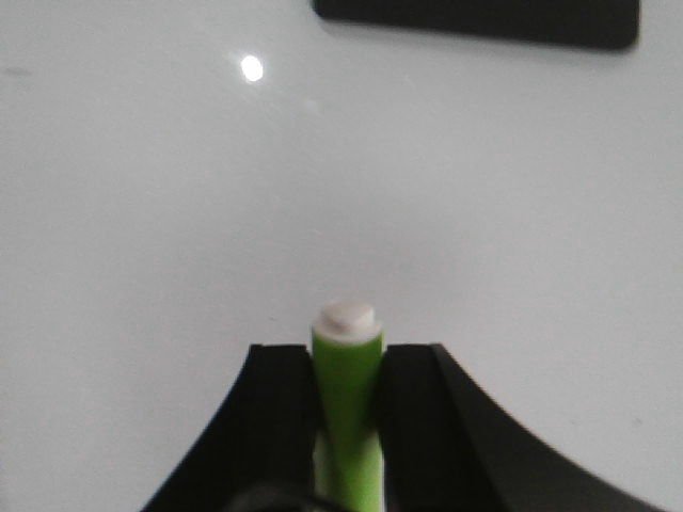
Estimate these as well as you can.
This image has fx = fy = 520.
Question: What's the distance to pixel 363,319 from the camera position? [centimetres] Just the number.
Answer: 10.5

Question: I'd like the distance from the camera to pixel 275,269. [centimetres] Just the number.
Answer: 26.3

Question: Depth of pixel 122,386 from the viewer? [centimetres] Just the number.
Answer: 25.6

Question: Work out whether pixel 428,485 or pixel 186,398 is the more distant one.
Answer: pixel 186,398

Question: I need to know if pixel 240,355 is closer than 10 centimetres to the camera. (Y/N)
Answer: N

